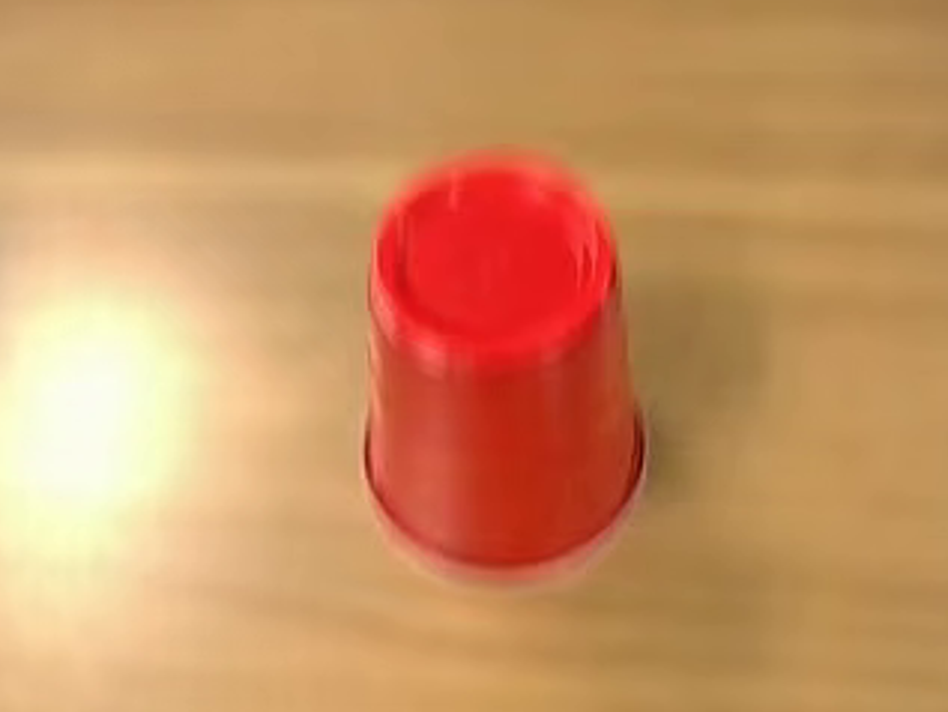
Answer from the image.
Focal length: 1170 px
I'd like to know the width of the red plastic cup at (x=500, y=429).
[A] 3.1 cm [B] 6.8 cm
Answer: [B] 6.8 cm
